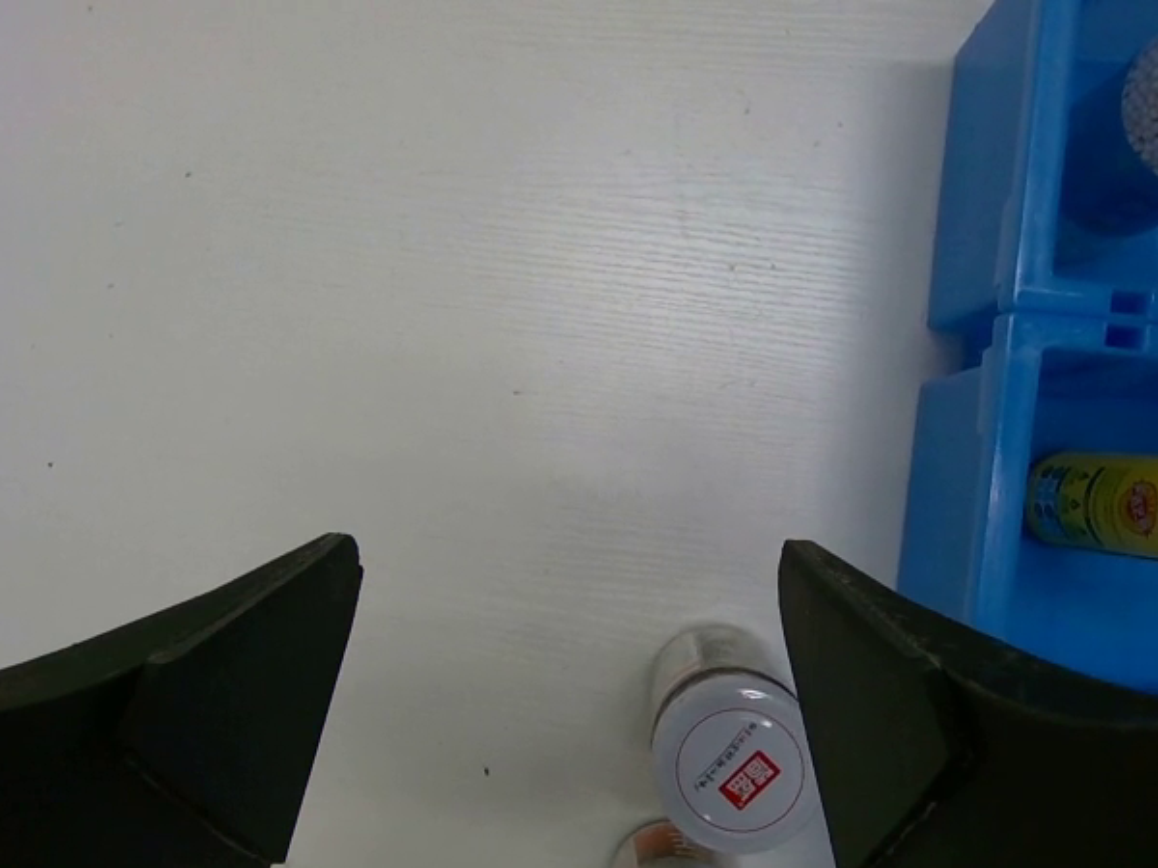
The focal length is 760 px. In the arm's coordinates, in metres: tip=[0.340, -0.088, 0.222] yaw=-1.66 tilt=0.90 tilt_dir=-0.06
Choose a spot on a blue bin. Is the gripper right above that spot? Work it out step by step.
Blue bin: at (1097, 355)
Going straight down, the gripper lands at: (600, 512)
Error right in the picture ~ 0.165 m
Error up in the picture ~ 0.055 m
Picture right, in the arm's axes = (cos(yaw), sin(yaw)) = (cos(-1.66), sin(-1.66)) = (-0.089, -0.996)
Picture up, in the arm's axes = (-sin(yaw), cos(yaw)) = (0.996, -0.089)
Move = error right * picture right + error up * picture up = 0.165 * (-0.089, -0.996) + 0.055 * (0.996, -0.089) = (0.040, -0.169) m
New position = tip + move = (0.340, -0.088) + (0.040, -0.169) = (0.380, -0.257) m
Length of the move = sqrt(0.040**2 + (-0.169)**2) = 0.174 m
Lined up (within 0.02 m)? 0.174 >= 0.02, so no
